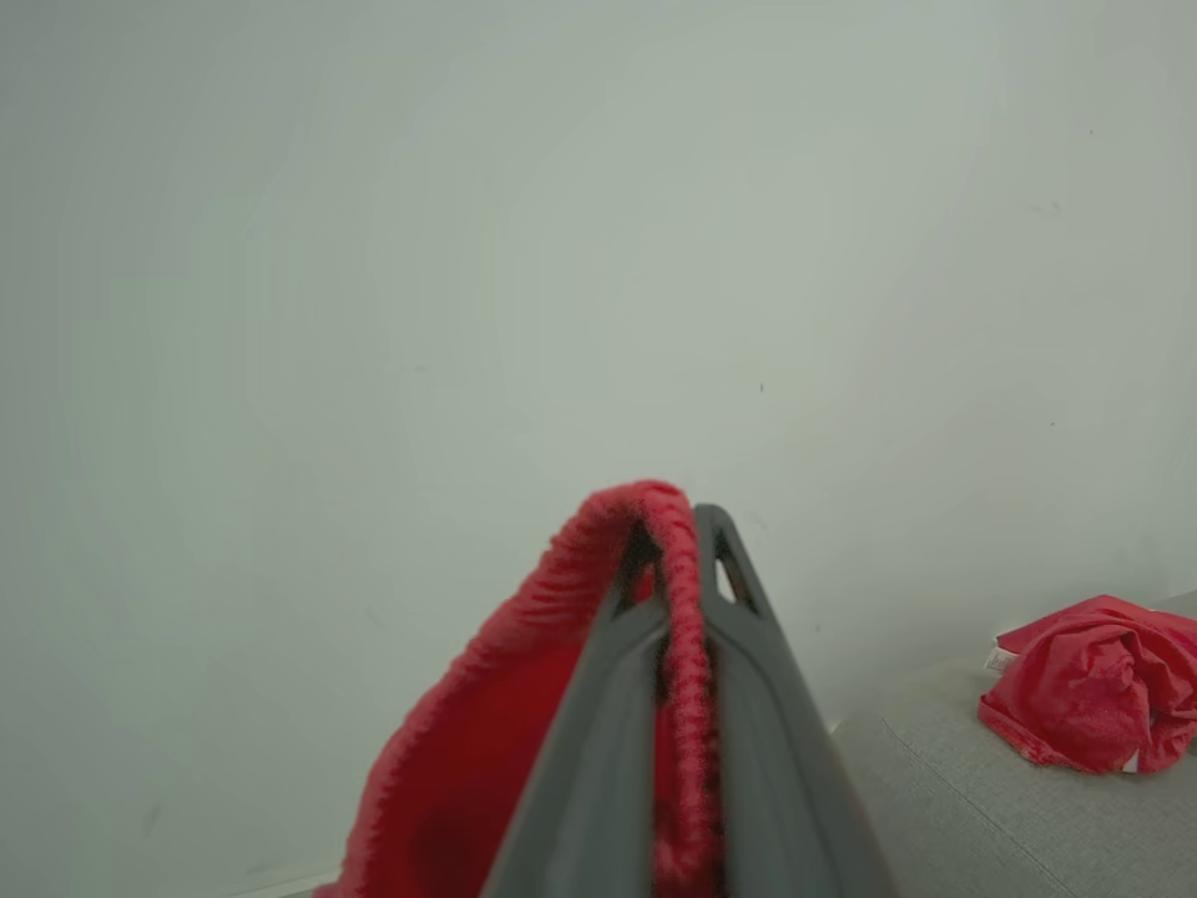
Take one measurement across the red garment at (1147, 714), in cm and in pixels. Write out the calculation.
Actual span ~ 12.9 cm
Opposite edges: (1146, 771), (1150, 611)
Apparent span = sqrt((1150 - 1146)**2 + (771 - 611)**2) = 160 px
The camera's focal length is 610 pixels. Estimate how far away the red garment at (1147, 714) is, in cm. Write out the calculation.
Depth = focal length * actual span / apparent span = 610 * 12.9 / 160 = 49.2 cm
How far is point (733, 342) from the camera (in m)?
0.67
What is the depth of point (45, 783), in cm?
50.0
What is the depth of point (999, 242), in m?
0.79
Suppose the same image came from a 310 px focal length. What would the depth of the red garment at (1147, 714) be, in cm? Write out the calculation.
Depth = focal length * actual span / apparent span = 310 * 12.9 / 160 = 25.0 cm
